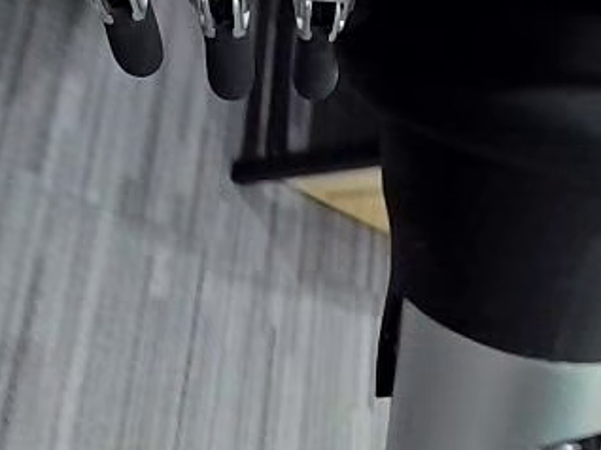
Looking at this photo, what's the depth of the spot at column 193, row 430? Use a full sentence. Relative to the camera, the spot at column 193, row 430 sits at a depth of 85.2 cm.
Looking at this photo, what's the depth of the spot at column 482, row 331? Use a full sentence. Relative to the camera, the spot at column 482, row 331 sits at a depth of 7.1 cm.
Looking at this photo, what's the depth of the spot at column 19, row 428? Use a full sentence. Relative to the camera, the spot at column 19, row 428 sits at a depth of 65.7 cm.
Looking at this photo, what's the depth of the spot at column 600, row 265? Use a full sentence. Relative to the camera, the spot at column 600, row 265 sits at a depth of 6.3 cm.
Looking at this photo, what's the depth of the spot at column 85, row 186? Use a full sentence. Relative to the camera, the spot at column 85, row 186 sits at a depth of 72.3 cm.
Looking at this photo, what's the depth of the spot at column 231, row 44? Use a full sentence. Relative to the camera, the spot at column 231, row 44 sits at a depth of 17.1 cm.
